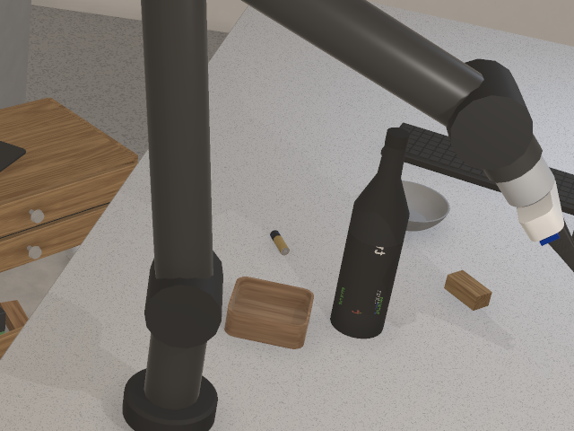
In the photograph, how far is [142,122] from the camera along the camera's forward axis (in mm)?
3830

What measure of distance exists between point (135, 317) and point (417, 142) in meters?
0.763

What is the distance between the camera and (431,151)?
7.444 ft

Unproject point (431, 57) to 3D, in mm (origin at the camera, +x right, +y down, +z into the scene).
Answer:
(149, -162, 1312)

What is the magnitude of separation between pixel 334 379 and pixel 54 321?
0.378m

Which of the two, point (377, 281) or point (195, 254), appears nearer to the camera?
point (195, 254)

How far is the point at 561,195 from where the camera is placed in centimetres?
219.9

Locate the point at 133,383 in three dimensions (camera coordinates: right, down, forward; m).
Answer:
(-0.186, 0.204, 1.549)

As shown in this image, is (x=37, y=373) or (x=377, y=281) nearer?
(x=37, y=373)

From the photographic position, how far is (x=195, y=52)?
4.262 ft

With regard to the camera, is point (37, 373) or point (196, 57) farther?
point (37, 373)

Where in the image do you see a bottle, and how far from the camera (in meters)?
(373,246), 1.691 meters

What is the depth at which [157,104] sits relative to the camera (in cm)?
132.5

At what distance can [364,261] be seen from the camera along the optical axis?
170.6 cm

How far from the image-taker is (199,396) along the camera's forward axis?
1.548 metres

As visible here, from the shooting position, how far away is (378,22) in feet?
4.239

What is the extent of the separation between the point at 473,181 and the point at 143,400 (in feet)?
2.938

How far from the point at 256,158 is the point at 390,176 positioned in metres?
0.551

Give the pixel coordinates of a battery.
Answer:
(279, 242)
